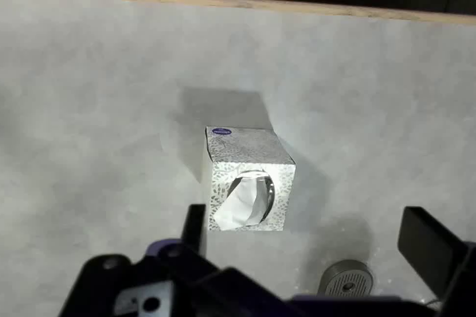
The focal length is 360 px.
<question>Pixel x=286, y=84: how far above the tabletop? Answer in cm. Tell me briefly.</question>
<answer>Measured up from the tabletop, pixel x=286, y=84 is at 0.0 cm.</answer>
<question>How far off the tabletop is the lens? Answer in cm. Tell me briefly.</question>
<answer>The camera is 54.4 cm above the tabletop.</answer>
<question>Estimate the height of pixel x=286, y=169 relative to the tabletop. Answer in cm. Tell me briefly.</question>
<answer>Pixel x=286, y=169 is 13.2 cm above the tabletop.</answer>
